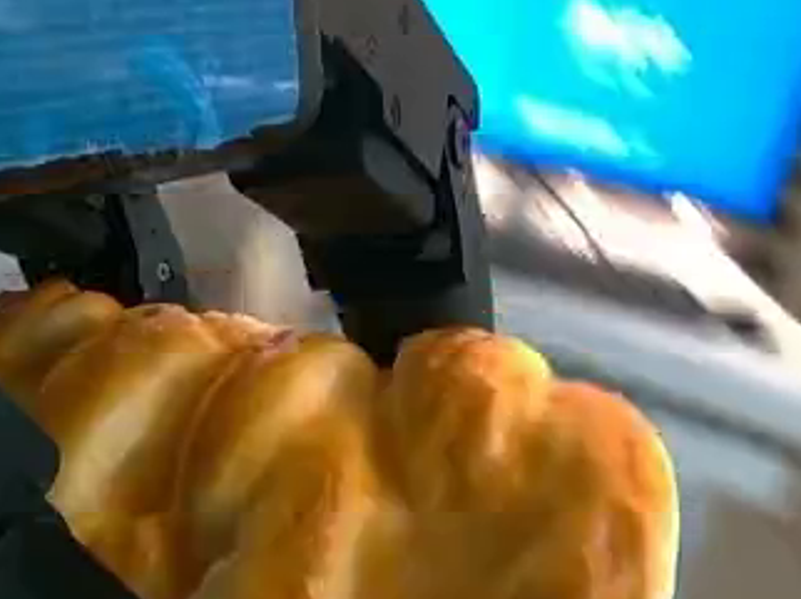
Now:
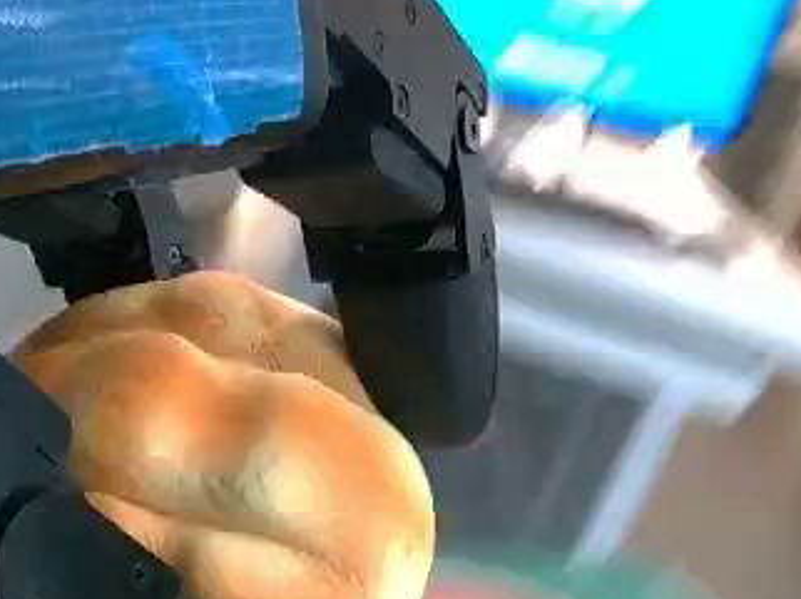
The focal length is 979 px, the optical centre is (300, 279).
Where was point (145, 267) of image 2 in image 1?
on the gripper
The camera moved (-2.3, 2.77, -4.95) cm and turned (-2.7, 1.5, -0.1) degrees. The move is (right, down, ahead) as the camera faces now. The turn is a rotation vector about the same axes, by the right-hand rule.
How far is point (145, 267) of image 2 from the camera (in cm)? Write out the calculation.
In image 1: it moves with the camera, so can't triangulate
Estimated depth ~ 15.6 cm
